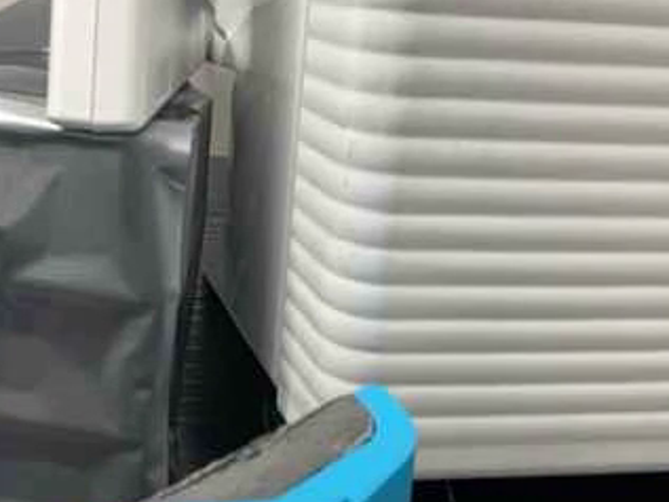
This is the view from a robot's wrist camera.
depth to the point at (602, 201) = 19.5 cm
measured depth of the point at (636, 112) = 19.1 cm
depth of the point at (423, 104) = 18.2 cm
the point at (1, 422) depth (from camera) = 21.4 cm
the point at (281, 66) depth = 22.7 cm
the point at (429, 24) depth = 17.9 cm
measured distance the point at (423, 104) to the point at (636, 112) = 4.3 cm
lens-to-point at (655, 62) distance = 18.8 cm
